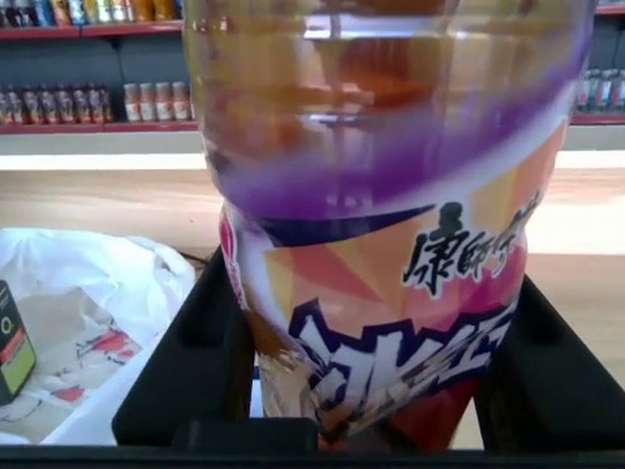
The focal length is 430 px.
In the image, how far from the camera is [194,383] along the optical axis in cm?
7.3

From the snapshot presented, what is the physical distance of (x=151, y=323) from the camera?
42.8 centimetres

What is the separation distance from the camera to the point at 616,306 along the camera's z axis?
1.474 ft

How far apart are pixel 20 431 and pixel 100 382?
6.8cm

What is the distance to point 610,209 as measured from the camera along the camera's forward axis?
20.78 inches

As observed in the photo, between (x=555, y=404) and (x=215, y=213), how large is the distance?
59.0 centimetres

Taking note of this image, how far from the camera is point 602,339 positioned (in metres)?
0.405

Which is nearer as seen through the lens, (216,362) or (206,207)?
(216,362)

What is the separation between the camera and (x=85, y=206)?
0.658 metres

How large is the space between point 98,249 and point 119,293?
5.9cm

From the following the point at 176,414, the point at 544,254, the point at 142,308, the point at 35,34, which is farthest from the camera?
the point at 35,34

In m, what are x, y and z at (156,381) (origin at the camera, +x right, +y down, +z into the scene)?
(-0.027, 0.025, 0.074)

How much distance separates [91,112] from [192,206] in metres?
1.510

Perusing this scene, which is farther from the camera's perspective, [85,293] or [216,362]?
[85,293]

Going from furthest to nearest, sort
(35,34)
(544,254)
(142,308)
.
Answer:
(35,34) > (544,254) > (142,308)

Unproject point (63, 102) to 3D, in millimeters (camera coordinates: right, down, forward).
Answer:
(-1035, -550, 1787)

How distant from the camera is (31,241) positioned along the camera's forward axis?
0.472 m

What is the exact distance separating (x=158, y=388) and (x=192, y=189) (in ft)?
1.876

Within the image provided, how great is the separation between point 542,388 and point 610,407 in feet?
0.033

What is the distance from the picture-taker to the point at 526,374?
73 mm

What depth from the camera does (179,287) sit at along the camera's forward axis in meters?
0.423

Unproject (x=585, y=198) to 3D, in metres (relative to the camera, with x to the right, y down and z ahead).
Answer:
(0.346, -0.045, 0.526)
